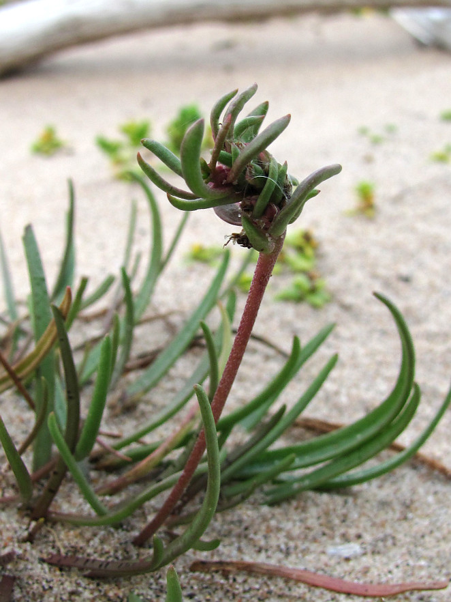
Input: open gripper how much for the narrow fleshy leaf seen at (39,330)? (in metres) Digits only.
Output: 0.004
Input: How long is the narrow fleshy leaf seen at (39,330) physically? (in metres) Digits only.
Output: 0.052
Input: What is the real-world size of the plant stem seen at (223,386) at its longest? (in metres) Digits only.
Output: 0.060
